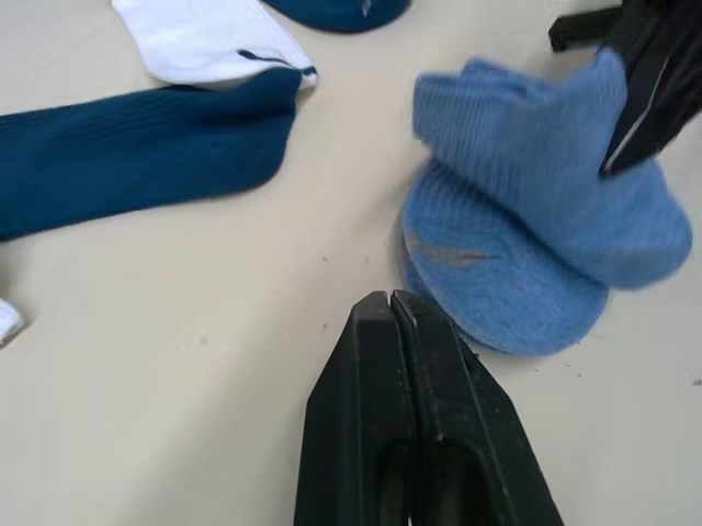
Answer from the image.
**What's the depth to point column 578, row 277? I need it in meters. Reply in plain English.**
The depth of point column 578, row 277 is 0.151 m.

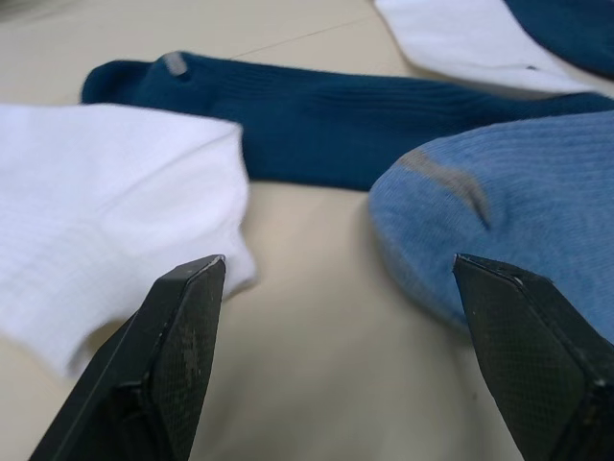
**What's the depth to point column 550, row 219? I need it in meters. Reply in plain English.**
The depth of point column 550, row 219 is 0.118 m.

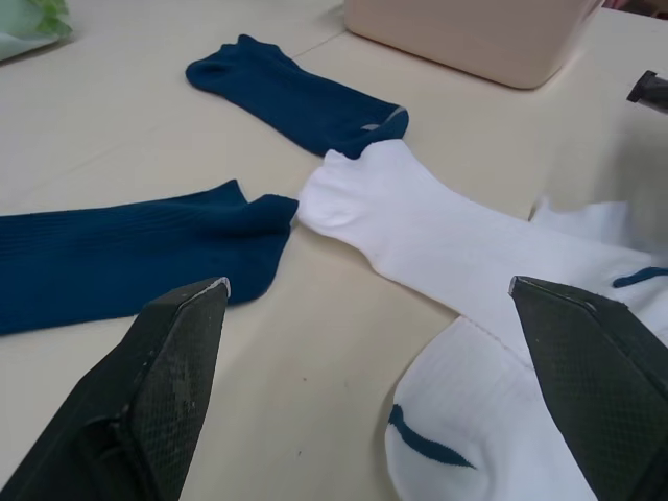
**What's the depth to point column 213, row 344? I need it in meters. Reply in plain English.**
The depth of point column 213, row 344 is 0.090 m.

